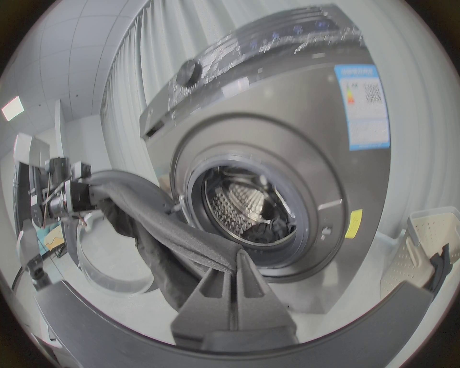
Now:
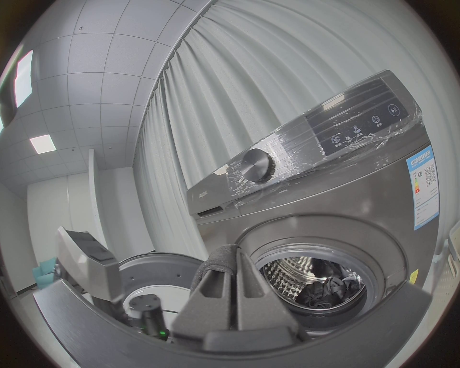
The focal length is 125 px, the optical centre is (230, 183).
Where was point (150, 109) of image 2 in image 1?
[122, 48]
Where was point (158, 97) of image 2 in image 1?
[132, 35]
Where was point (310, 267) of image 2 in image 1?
[260, 209]
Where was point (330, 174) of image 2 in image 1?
[247, 73]
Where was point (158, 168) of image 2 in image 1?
[125, 110]
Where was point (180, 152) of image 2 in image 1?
[147, 90]
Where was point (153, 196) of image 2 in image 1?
[120, 142]
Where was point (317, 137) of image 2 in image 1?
[240, 44]
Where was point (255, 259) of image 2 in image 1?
[189, 173]
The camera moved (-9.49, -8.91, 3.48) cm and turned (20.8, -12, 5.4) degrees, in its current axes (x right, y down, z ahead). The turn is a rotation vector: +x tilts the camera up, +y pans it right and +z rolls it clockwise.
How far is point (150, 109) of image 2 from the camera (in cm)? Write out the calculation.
Same point in image 1: (122, 48)
Lens distortion: too large to triangulate
Depth ≈ 185.6 cm
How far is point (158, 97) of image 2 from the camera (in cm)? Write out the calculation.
Same point in image 1: (132, 35)
Lens distortion: too large to triangulate
Depth ≈ 153.6 cm
